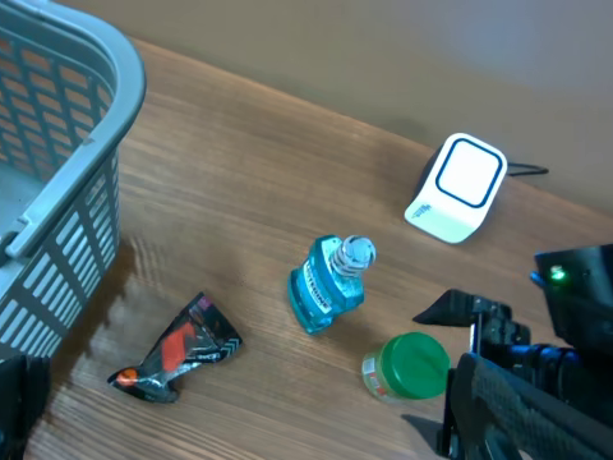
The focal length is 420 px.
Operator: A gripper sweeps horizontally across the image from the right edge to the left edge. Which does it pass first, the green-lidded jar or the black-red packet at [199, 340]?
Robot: the green-lidded jar
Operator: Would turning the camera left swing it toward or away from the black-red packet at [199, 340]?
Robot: toward
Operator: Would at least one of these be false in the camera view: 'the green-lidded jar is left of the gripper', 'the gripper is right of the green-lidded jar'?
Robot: yes
